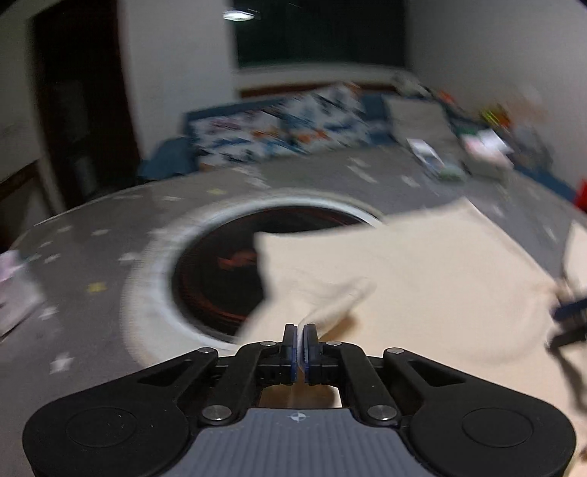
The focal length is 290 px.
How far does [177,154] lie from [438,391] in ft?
4.987

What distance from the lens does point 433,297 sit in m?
0.213

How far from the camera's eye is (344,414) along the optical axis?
0.057m

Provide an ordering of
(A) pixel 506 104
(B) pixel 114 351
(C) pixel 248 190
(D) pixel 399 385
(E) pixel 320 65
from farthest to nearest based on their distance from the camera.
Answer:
1. (E) pixel 320 65
2. (A) pixel 506 104
3. (C) pixel 248 190
4. (B) pixel 114 351
5. (D) pixel 399 385

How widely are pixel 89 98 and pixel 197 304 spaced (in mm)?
3845

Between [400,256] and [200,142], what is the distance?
1732 millimetres

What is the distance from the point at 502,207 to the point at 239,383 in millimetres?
453

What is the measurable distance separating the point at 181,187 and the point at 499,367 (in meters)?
0.529

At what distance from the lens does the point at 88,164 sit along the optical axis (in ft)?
8.577

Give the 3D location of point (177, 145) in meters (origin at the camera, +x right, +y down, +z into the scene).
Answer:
(-0.667, -0.545, 1.481)

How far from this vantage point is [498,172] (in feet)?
1.437

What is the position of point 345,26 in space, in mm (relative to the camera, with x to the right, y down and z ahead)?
(529, -2275, 2355)

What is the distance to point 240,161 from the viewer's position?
1622 mm

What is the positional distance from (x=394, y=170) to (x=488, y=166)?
0.649 feet

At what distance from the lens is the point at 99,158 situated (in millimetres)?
2822

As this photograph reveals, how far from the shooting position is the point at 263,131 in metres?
1.793

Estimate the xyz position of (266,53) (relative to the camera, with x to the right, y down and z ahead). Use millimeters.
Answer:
(-271, -1816, 2341)

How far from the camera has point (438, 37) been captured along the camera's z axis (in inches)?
82.80

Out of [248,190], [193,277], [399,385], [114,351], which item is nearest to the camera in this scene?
[399,385]

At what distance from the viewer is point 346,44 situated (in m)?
2.474

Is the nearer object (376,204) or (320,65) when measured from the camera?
(376,204)

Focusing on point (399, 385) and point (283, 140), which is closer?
point (399, 385)

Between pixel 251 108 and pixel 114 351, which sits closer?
pixel 114 351
